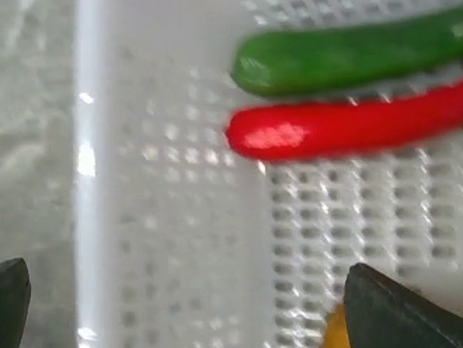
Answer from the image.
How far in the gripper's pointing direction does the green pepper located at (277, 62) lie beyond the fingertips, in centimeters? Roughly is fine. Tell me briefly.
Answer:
The green pepper located at (277, 62) is 13 centimeters ahead.
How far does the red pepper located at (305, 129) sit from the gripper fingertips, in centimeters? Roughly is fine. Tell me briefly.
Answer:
About 13 centimeters.
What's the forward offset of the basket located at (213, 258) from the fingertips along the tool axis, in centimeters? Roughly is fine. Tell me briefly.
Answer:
Still 8 centimeters.
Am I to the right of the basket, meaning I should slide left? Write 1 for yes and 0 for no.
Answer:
0
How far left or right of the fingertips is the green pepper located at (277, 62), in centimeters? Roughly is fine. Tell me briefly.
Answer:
4 centimeters to the right, approximately.
